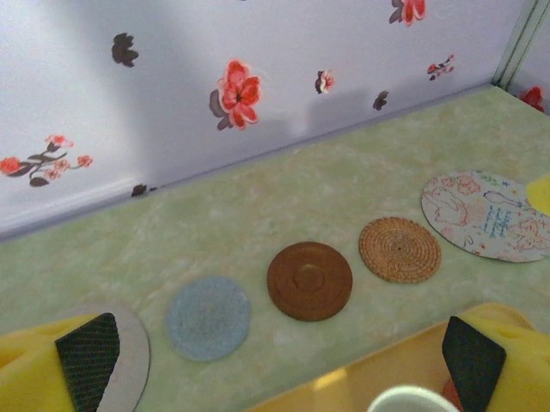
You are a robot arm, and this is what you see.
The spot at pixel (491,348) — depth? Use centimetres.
Roughly 7.8 cm from the viewpoint.
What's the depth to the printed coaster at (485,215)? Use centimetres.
The depth is 48.8 cm.
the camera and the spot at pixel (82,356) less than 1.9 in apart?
No
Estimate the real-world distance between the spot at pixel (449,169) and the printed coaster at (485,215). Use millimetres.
~101 mm
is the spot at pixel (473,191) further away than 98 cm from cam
No
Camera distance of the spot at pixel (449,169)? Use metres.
Around 0.555 m.
